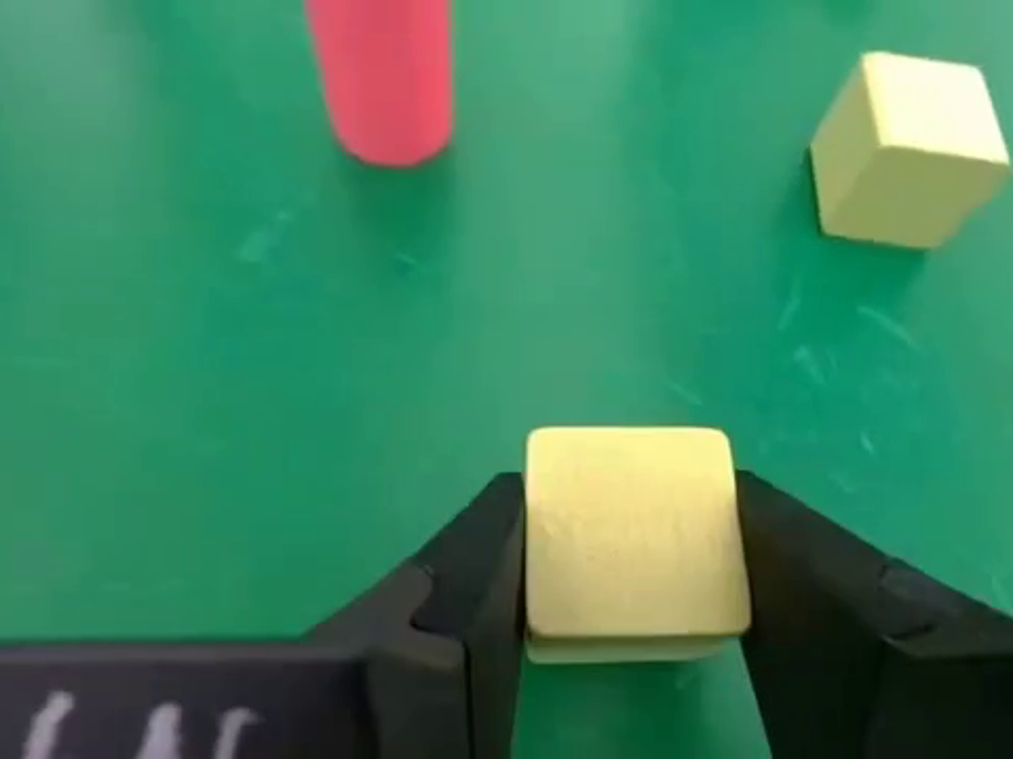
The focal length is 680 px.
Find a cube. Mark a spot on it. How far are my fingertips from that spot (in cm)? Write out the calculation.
Where the fingertips would meet: at (625, 499), depth ~ 10.9 cm
Cube: at (912, 167), depth ~ 14.5 cm
Forward = object depth - fingertip depth = 14.5 - 10.9 = 3.6 cm
Right of the fingertips ~ 6.5 cm
Down from the fingertips ~ -6.5 cm
Straight-line distance = sqrt(forward**2 + right**2 + down**2) = sqrt(3.6**2 + 6.5**2 + (-6.5)**2) = 9.9 cm
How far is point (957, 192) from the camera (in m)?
0.148
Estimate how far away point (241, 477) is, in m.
0.126
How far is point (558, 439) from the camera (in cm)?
9.6
